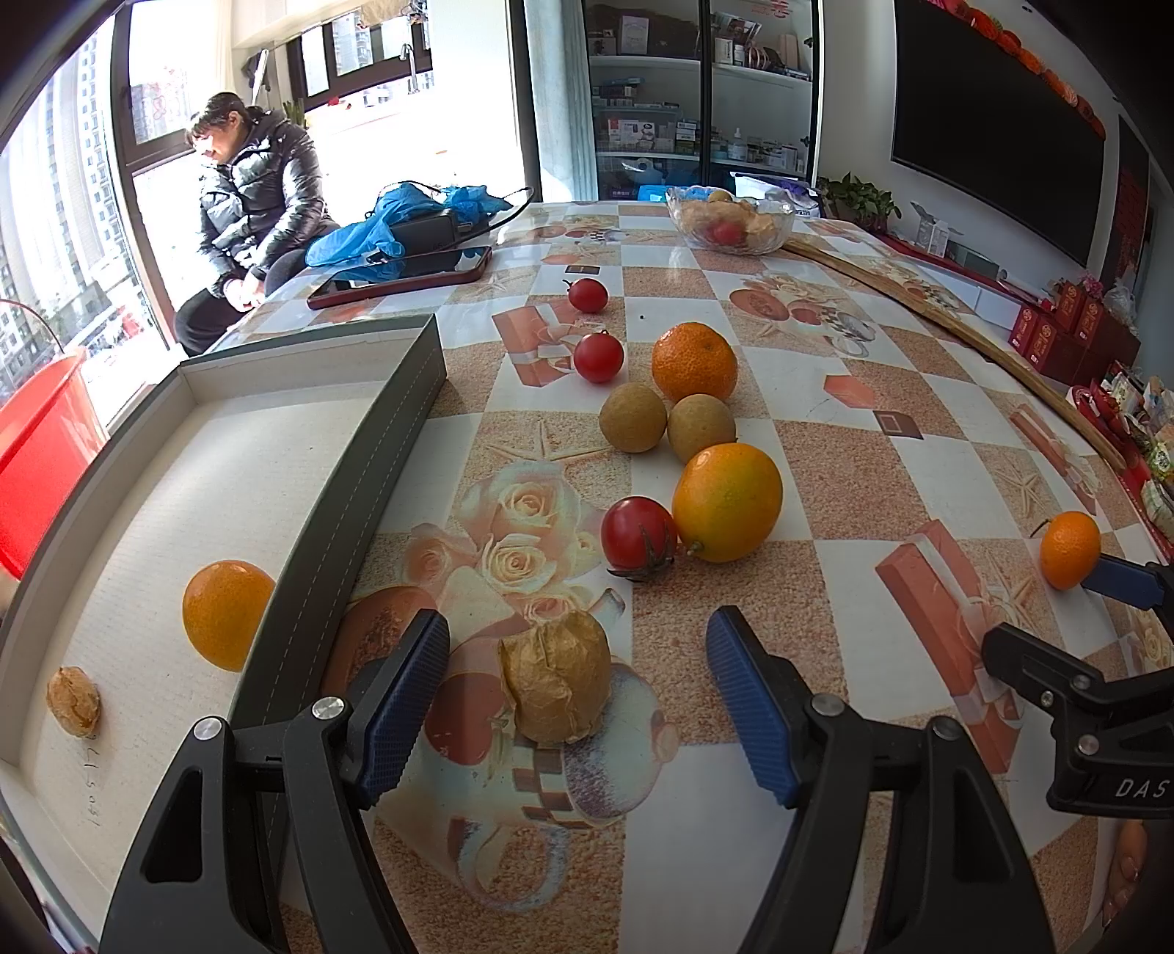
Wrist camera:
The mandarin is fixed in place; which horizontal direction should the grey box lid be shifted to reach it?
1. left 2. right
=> 2.
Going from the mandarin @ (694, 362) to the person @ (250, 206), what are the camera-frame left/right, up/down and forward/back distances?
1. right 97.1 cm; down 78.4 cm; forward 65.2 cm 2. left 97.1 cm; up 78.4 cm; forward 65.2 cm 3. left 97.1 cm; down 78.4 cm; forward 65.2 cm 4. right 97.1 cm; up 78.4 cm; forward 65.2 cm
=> 2.
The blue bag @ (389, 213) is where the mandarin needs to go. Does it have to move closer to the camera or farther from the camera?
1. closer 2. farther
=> 2.
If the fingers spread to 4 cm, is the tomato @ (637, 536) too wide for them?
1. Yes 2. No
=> 2.
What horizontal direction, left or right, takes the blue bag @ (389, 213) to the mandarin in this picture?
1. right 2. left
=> 1.
